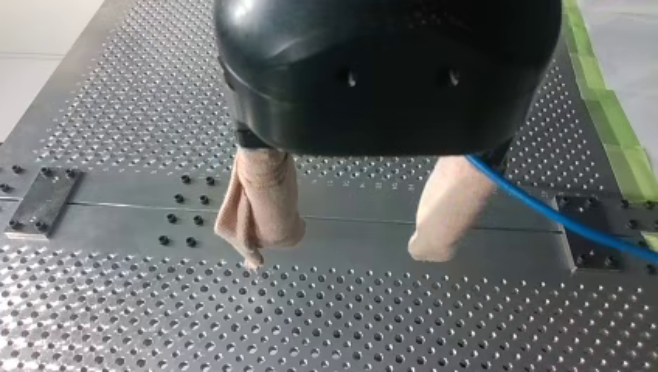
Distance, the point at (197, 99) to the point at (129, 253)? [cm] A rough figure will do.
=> 26
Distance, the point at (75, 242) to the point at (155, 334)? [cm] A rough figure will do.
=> 15
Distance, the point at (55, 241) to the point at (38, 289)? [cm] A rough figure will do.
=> 6
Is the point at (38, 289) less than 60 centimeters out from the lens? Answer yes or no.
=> Yes.
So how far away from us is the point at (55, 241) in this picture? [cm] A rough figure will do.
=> 52
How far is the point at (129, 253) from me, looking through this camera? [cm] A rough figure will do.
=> 51
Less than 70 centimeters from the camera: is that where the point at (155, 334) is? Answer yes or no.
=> Yes.
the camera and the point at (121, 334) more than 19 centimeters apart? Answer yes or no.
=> Yes.
